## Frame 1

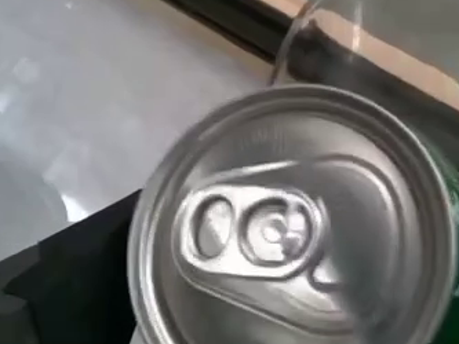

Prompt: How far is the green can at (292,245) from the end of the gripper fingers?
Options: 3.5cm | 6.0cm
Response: 3.5cm

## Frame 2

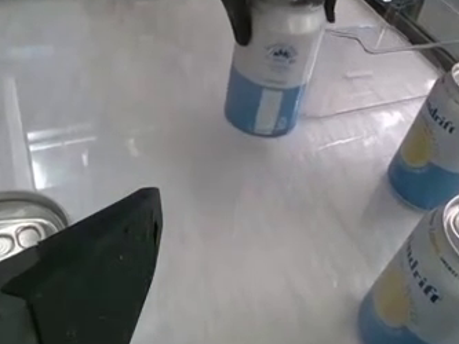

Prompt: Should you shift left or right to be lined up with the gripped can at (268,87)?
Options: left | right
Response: left

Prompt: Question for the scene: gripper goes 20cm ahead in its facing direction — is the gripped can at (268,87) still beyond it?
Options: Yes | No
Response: Yes

